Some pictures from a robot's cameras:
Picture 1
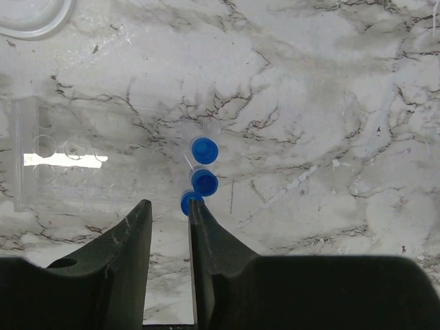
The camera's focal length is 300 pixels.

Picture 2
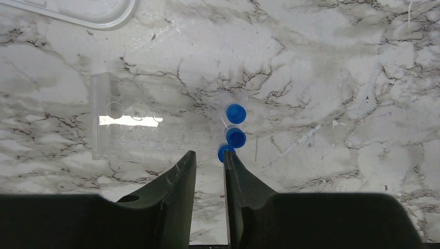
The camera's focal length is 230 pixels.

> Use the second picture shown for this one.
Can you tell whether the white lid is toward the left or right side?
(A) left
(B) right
(A) left
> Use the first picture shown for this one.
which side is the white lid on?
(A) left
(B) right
(A) left
